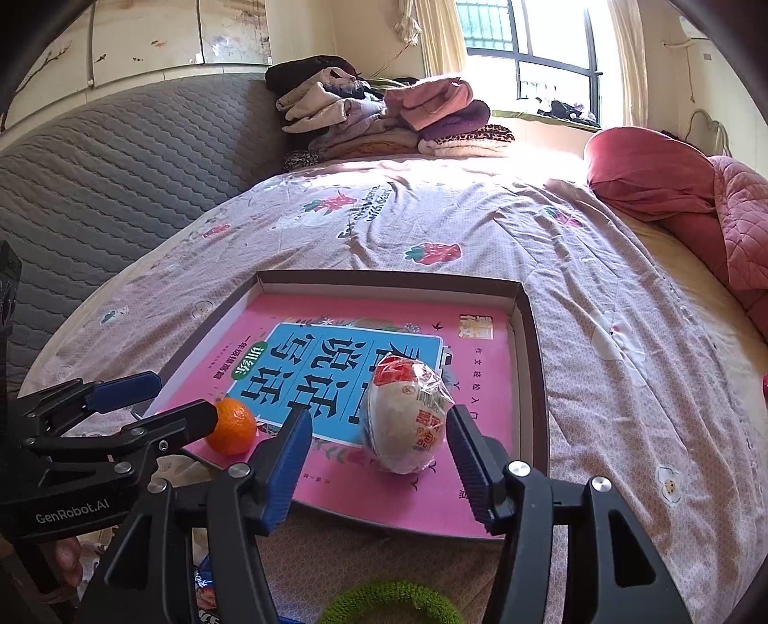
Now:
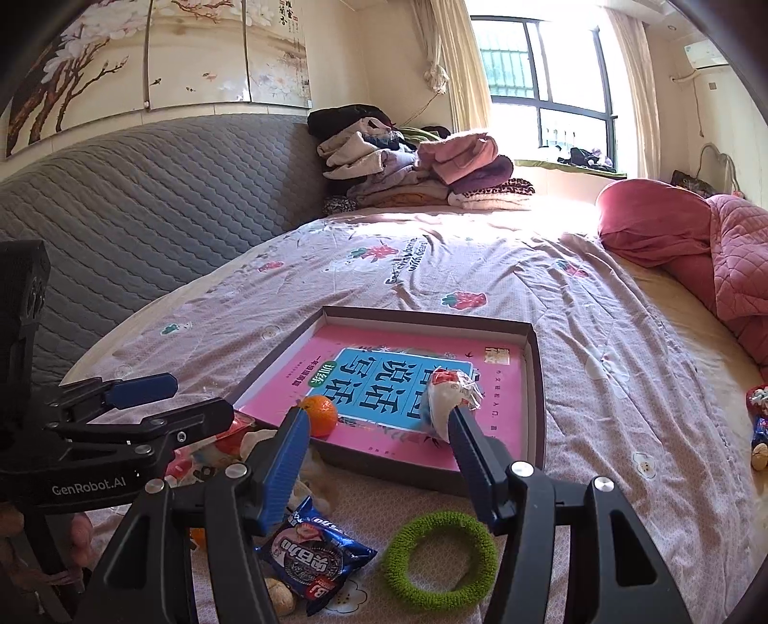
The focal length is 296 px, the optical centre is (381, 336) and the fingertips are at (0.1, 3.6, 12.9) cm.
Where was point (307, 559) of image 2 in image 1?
out of view
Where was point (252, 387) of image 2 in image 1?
[170, 383]
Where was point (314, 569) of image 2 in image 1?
out of view
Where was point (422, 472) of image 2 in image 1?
[366, 511]
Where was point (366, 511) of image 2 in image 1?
[291, 566]
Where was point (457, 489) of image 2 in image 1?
[417, 535]
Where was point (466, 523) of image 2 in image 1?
[423, 604]
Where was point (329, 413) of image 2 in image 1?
[241, 425]
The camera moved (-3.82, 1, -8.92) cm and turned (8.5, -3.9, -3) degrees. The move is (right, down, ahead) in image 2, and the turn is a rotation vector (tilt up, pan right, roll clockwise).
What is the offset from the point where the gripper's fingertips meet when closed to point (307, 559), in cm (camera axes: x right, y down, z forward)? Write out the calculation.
Same point in image 1: out of view, so can't triangulate
Depth by eye ~ 14.7 cm
Right of the camera ~ -4.8 cm
Down from the camera ~ 14.6 cm
Offset = (right, down, depth) - fingertips = (-4.8, 14.6, 14.7) - (0.1, 3.6, 12.9) = (-4.9, 11.0, 1.8) cm
Between the fingers? no
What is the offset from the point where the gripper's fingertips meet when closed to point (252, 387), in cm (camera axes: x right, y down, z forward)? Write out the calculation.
Same point in image 1: (170, 383)
Lens distortion: too large to triangulate
Depth by eye ~ 31.6 cm
Right of the camera ~ -14.9 cm
Down from the camera ~ 6.0 cm
Offset = (right, down, depth) - fingertips = (-14.9, 6.0, 31.6) - (0.1, 3.6, 12.9) = (-15.0, 2.4, 18.7) cm
Between the fingers? no
